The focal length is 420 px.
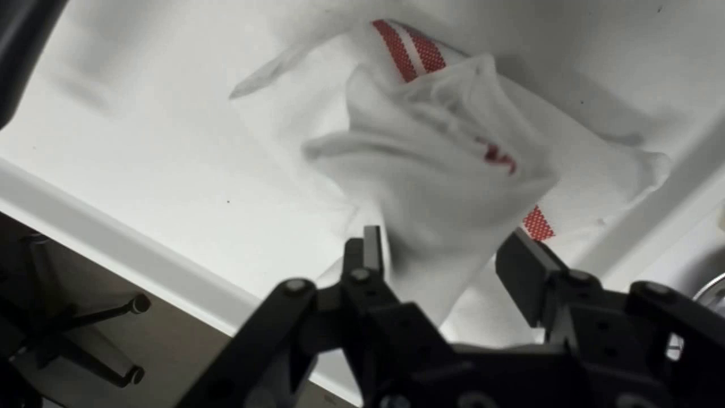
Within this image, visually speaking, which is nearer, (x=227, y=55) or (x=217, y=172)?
(x=227, y=55)

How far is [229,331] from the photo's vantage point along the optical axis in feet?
1.091

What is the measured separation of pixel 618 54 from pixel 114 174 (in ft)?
1.110

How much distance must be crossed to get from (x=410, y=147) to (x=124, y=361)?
212.9 cm

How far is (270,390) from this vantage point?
0.290 ft

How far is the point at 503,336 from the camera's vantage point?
1.000 ft

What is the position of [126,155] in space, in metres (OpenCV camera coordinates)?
(-0.174, -0.036, 0.305)

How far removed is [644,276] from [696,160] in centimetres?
7.8

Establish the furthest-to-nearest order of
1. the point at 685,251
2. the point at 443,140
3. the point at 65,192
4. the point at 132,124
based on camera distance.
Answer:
1. the point at 65,192
2. the point at 132,124
3. the point at 685,251
4. the point at 443,140

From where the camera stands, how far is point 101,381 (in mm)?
1889

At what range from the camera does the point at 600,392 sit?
7.3 centimetres

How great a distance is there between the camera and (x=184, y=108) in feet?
0.904

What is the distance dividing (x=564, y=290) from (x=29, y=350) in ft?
7.195

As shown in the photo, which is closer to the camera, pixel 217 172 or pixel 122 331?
pixel 217 172

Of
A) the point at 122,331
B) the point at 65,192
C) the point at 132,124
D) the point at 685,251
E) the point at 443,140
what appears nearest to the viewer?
the point at 443,140

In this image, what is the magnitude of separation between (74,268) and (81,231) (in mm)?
1589

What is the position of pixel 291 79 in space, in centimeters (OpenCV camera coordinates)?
(-3.1, -5.6, 18.5)

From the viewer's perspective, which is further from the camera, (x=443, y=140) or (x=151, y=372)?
(x=151, y=372)

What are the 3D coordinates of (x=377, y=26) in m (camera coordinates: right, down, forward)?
(0.007, -0.080, 0.186)

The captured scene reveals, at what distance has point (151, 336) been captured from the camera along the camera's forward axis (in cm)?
172.7

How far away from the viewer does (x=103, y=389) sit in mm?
1909

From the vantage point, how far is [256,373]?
3.29 inches

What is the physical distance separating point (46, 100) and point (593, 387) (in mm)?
363
